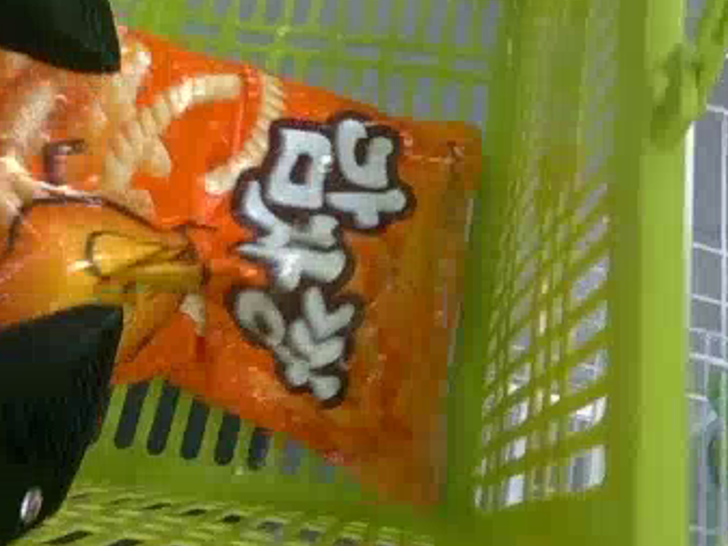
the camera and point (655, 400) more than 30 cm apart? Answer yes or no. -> no
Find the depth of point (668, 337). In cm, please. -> Point (668, 337) sits about 17.1 cm away.
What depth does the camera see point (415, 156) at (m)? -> That's 0.340 m.
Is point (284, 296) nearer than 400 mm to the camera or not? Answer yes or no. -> yes
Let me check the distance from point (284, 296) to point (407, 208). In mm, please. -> It's about 60 mm.
